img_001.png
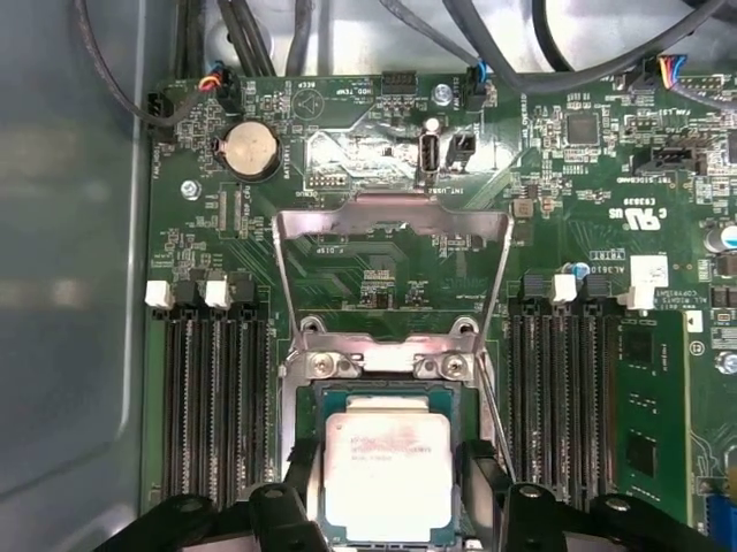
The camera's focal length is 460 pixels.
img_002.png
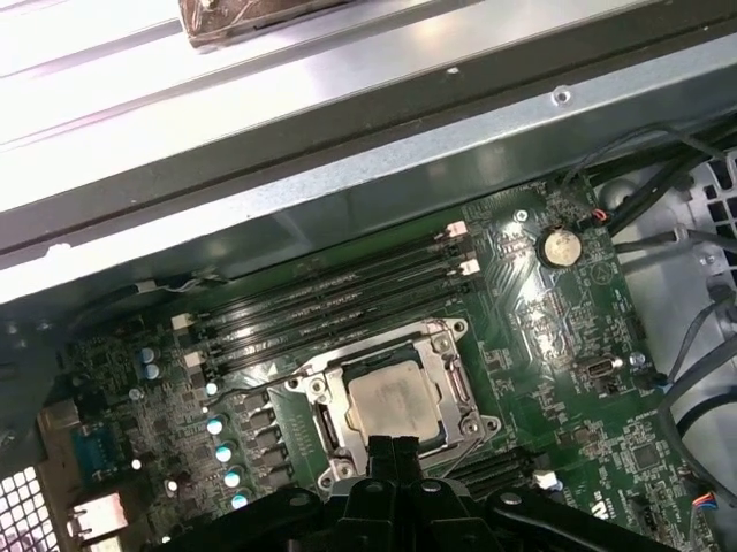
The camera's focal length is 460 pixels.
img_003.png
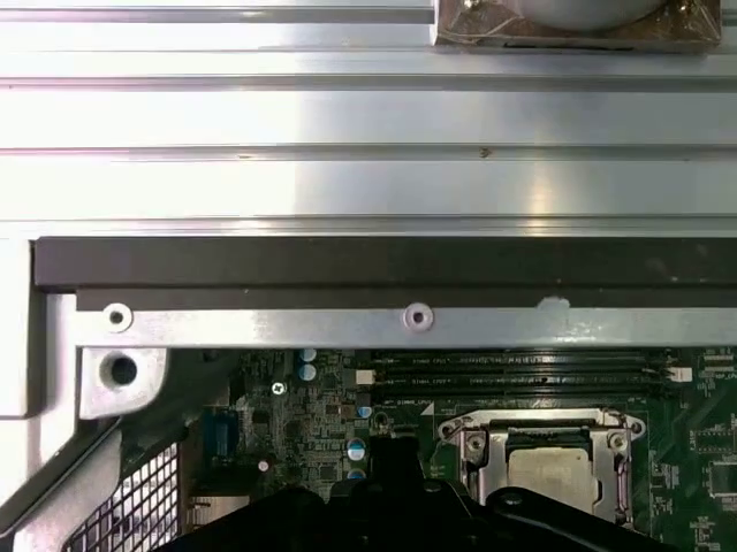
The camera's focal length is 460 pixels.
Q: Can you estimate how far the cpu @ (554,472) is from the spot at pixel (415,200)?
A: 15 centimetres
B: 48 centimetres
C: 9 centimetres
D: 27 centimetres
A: A
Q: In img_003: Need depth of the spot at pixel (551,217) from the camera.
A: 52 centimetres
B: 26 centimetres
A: B
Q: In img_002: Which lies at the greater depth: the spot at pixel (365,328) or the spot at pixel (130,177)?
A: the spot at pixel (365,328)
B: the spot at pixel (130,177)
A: A
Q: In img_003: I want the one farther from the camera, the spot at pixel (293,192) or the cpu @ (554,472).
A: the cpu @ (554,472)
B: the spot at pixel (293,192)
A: B
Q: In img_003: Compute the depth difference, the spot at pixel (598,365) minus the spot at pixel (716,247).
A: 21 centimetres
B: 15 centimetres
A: B
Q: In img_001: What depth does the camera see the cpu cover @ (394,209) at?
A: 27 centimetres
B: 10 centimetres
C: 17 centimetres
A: C
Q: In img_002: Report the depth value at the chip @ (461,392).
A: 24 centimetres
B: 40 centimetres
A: A
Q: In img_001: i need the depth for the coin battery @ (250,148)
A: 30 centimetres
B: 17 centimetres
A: B
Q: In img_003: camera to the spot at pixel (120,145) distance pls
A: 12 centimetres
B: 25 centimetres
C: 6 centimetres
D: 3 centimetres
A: B
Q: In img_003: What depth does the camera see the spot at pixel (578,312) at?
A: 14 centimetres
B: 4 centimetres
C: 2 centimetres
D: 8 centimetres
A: D
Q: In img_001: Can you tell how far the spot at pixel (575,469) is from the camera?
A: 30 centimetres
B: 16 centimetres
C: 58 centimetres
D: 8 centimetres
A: B
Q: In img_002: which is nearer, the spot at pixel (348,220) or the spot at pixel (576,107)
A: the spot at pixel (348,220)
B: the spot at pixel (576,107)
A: B
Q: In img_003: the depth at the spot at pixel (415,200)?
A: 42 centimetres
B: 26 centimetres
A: B
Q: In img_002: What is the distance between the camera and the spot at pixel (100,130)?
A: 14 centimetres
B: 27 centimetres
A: B
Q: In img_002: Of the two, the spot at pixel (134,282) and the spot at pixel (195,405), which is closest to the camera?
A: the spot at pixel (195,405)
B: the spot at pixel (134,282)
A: B
